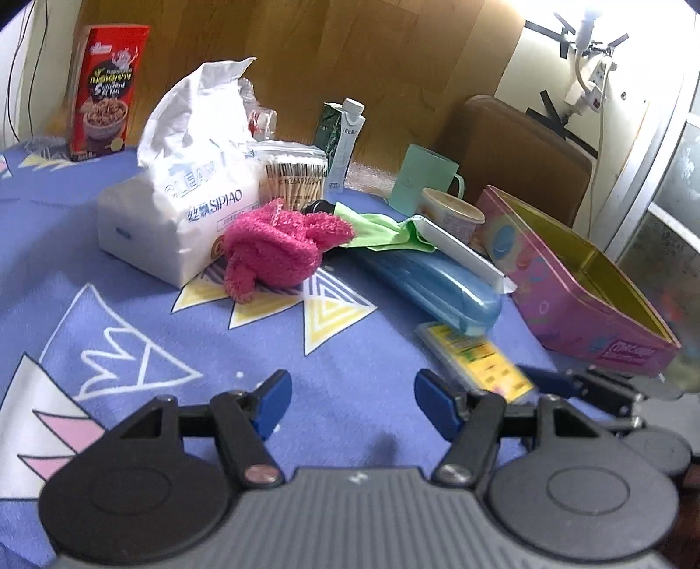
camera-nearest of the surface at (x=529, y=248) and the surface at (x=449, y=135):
surface at (x=529, y=248)
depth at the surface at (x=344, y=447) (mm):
148
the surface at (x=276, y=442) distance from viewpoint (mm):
137
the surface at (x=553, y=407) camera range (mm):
77
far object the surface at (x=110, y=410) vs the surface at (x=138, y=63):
surface at (x=138, y=63)
